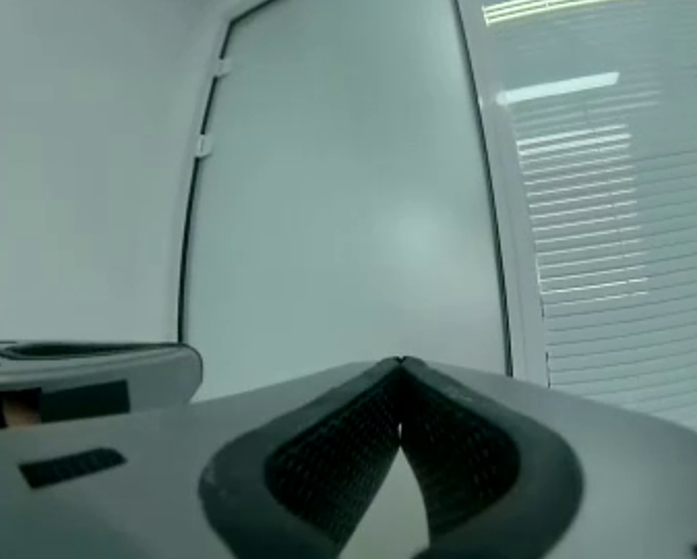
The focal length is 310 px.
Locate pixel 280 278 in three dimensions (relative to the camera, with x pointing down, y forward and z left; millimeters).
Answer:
(0, 752, 161)

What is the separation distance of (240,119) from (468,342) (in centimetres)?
89.0

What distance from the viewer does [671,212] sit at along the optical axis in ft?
1.134

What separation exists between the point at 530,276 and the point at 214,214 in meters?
0.844

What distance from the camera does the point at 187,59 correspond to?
3.534ft

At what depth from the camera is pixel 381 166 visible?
0.629m

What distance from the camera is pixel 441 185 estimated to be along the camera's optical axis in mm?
562

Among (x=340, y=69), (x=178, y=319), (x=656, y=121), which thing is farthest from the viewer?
(x=178, y=319)

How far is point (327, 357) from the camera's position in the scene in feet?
2.227

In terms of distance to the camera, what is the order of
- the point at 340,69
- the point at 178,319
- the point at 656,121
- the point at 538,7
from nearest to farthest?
the point at 656,121
the point at 538,7
the point at 340,69
the point at 178,319

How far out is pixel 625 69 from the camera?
0.358m

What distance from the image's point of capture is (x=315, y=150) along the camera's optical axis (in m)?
0.722

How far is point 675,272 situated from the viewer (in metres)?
0.348

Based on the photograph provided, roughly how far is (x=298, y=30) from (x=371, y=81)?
15.97 inches

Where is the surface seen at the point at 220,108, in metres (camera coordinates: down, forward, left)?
(-0.557, 0.947, 0.460)

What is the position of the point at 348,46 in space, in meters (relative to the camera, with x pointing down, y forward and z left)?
(-0.615, 0.691, 0.020)

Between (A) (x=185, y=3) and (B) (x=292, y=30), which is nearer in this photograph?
(B) (x=292, y=30)

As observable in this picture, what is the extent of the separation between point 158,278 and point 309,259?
583 millimetres

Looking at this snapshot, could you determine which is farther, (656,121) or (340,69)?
(340,69)

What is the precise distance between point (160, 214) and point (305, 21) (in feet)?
2.615

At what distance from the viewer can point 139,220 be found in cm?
105.0

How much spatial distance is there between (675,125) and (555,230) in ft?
1.033

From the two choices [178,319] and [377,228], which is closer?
[377,228]
